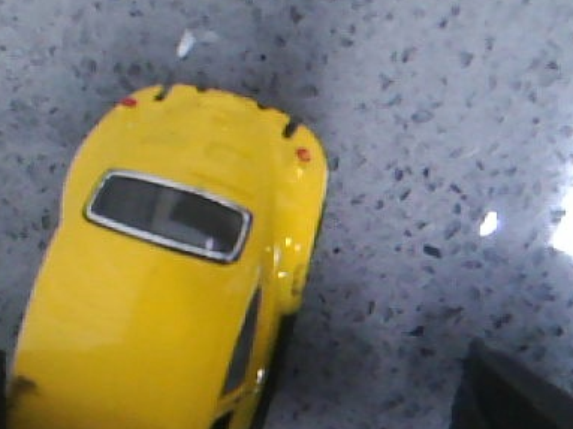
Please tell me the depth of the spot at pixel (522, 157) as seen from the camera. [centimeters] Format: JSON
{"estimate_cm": 13.7}

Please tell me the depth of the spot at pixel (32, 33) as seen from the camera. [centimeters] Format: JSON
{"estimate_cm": 14.9}

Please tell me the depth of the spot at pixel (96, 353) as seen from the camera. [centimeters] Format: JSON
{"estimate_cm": 10.7}

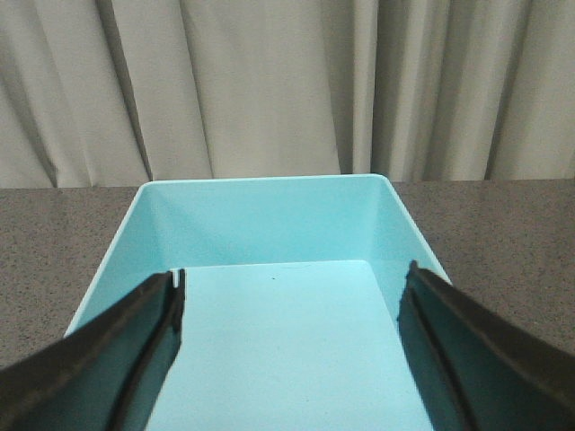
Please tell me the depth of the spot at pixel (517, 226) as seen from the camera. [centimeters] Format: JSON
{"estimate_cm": 54.1}

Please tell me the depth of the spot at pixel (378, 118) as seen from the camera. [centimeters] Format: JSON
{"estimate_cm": 64.6}

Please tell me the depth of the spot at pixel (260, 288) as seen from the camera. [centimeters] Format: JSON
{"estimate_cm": 43.8}

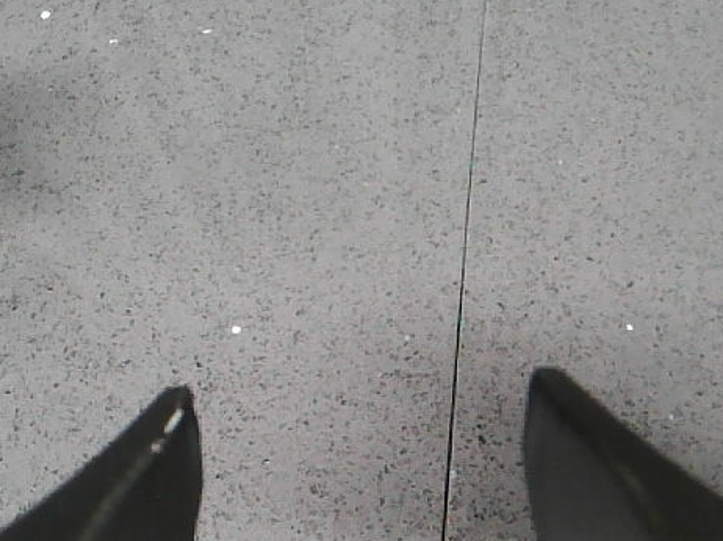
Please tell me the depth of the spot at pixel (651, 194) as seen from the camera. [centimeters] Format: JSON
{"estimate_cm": 38.8}

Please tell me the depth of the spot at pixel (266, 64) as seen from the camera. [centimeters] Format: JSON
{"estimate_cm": 42.4}

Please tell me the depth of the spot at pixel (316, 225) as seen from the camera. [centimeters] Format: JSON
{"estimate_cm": 38.7}

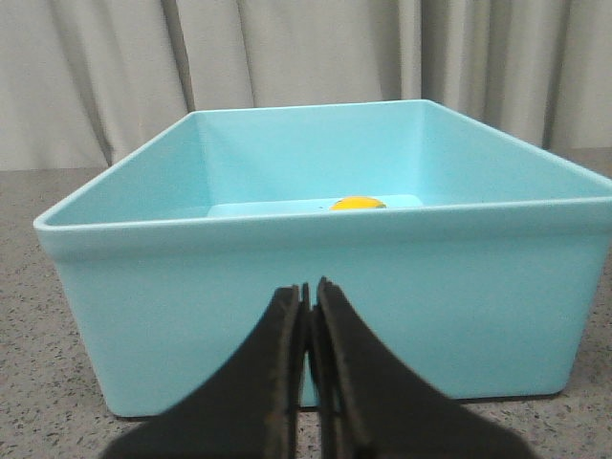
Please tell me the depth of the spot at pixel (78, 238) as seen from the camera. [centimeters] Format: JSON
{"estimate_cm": 17.9}

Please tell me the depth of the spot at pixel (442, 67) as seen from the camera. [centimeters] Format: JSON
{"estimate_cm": 66.7}

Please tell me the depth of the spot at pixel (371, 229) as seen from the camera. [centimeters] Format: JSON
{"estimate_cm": 18.2}

